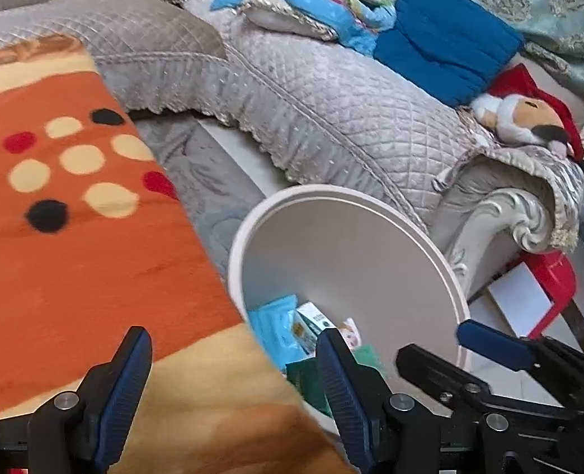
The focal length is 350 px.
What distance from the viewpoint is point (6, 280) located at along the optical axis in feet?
0.437

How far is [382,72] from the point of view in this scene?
0.818 metres

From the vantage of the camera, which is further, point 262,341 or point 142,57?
point 142,57

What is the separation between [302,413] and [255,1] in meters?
1.055

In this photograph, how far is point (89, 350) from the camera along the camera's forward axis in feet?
0.425

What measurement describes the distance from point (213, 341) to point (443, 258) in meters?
0.305

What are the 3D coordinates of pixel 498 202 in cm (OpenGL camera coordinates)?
(37.3, 6.4, -53.4)

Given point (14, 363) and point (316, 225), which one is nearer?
point (14, 363)

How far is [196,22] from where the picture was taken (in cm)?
94.0

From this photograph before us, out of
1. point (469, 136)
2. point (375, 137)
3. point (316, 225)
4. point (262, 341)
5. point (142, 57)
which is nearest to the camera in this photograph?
point (316, 225)

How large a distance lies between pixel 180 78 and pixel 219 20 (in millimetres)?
287

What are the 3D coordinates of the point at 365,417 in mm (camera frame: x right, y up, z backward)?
(20, -44, -75)

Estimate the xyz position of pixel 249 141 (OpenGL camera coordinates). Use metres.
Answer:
(-0.134, 0.313, -1.094)

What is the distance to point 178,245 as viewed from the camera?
187 mm

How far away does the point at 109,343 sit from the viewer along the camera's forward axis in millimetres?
135

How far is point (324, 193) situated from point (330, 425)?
0.233 metres

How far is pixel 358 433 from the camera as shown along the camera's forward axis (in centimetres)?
7.5

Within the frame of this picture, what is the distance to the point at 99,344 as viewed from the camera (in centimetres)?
13.3

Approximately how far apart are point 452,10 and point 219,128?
906 millimetres

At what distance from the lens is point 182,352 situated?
0.477ft

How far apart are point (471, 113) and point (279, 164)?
0.584m

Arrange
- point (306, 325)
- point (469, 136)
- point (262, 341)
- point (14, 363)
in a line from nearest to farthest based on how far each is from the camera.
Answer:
point (14, 363), point (262, 341), point (306, 325), point (469, 136)
